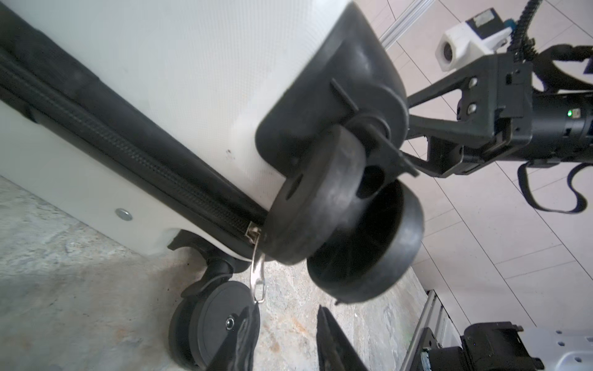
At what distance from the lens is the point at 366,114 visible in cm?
8.1

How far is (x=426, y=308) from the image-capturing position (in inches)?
20.56

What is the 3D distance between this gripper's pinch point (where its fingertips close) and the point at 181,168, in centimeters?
8.4

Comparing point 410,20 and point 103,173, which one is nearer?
point 103,173

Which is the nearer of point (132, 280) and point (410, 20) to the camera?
point (132, 280)

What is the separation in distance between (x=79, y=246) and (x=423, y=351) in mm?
527

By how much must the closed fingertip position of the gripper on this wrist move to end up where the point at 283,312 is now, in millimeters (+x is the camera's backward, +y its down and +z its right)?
(-143, 73, -3)

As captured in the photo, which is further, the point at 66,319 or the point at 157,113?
the point at 66,319

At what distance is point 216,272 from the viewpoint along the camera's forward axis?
167 millimetres

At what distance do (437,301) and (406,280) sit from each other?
0.18 metres

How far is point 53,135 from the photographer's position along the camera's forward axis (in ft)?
0.33

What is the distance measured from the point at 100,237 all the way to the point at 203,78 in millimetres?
155

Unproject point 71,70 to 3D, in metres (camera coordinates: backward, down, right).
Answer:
(-0.086, -0.049, -0.089)

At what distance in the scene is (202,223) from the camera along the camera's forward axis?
118mm

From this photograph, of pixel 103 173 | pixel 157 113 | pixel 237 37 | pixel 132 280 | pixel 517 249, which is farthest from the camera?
pixel 517 249

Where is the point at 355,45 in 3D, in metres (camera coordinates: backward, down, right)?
(-0.073, -0.050, 0.024)

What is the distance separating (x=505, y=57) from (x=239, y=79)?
24.0 cm

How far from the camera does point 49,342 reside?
121 millimetres

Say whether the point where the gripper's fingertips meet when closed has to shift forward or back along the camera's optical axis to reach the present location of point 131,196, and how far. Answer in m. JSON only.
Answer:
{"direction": "forward", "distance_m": 0.029}

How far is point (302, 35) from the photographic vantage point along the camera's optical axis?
7.0 centimetres

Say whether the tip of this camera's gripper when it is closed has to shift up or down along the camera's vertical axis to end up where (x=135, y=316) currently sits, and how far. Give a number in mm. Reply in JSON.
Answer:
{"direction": "down", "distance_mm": 31}

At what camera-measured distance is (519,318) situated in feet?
1.78

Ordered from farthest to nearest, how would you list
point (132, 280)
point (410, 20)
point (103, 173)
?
point (410, 20) → point (132, 280) → point (103, 173)

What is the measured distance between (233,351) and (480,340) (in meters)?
0.47

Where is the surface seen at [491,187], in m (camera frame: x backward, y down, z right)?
(-0.558, -0.022, 0.551)

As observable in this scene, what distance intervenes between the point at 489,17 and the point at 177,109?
0.994 feet

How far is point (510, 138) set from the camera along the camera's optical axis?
0.17 m
